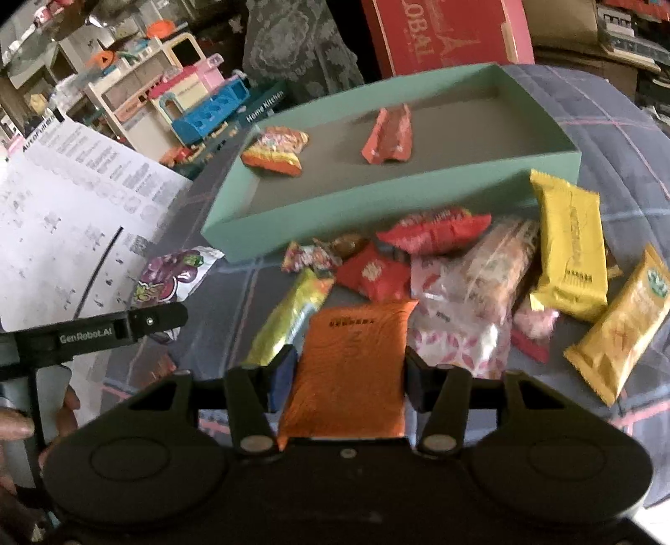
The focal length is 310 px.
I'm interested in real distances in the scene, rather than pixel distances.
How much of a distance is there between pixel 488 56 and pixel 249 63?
36.87 inches

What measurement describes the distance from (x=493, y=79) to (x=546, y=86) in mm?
112

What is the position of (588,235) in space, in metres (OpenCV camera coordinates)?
(0.184, -0.031, 0.182)

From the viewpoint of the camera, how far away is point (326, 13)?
0.732 metres

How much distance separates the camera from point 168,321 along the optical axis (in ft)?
0.656

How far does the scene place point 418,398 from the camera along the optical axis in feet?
0.310

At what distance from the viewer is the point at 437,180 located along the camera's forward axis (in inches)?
9.31

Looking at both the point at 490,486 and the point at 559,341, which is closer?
the point at 490,486

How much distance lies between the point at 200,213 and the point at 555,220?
0.477m

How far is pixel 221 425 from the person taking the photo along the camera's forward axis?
239 millimetres

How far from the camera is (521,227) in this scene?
0.211 metres

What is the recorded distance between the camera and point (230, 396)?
7.2 cm

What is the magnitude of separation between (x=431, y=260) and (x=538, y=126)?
0.207 meters

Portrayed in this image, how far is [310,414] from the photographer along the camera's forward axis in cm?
10.4

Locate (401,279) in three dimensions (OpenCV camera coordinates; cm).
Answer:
(4.4, 0.3, 24.5)

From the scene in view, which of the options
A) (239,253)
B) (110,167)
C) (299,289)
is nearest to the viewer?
(299,289)

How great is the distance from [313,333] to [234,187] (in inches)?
12.69

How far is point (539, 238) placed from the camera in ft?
0.670

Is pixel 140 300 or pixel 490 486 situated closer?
pixel 490 486

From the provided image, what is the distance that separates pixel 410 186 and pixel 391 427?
0.197 metres

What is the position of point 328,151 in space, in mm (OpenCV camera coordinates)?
(-26, -174, 411)

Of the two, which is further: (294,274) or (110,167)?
(110,167)

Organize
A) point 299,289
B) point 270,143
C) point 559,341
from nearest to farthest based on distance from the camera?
point 559,341, point 299,289, point 270,143
